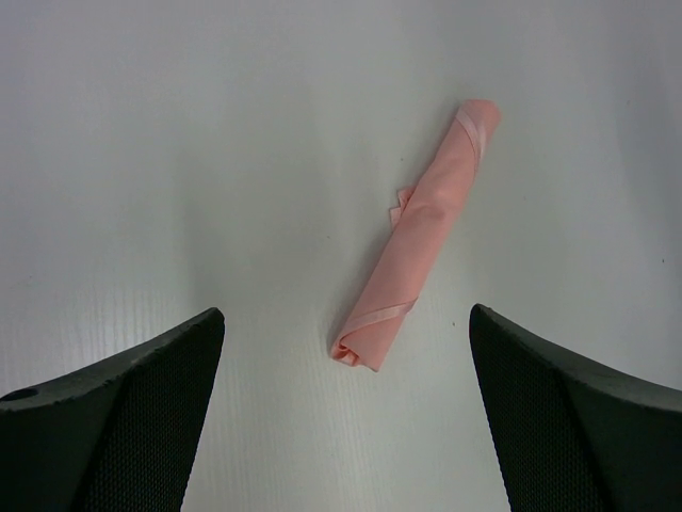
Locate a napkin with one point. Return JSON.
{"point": [421, 236]}
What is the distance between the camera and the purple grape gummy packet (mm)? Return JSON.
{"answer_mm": null}
